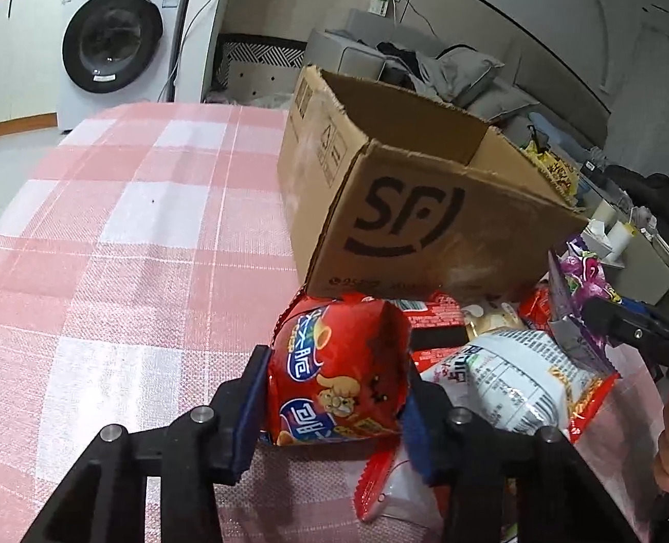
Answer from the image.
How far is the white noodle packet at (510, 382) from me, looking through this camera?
The depth is 5.5 inches.

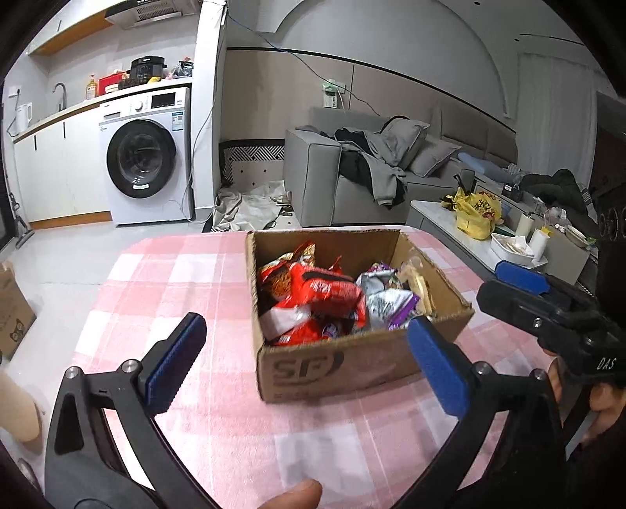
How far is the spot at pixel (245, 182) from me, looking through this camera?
The depth is 84.5 inches.

